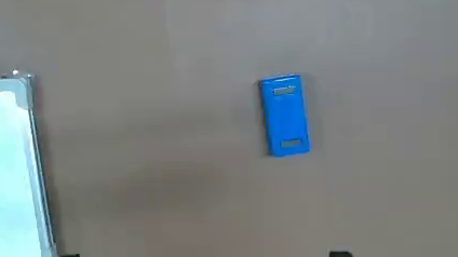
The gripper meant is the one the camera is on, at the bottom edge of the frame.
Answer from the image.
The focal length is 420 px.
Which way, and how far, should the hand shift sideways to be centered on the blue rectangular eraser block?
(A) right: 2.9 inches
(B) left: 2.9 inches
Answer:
(A)
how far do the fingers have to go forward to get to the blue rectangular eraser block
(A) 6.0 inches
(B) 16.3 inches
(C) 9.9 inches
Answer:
(B)
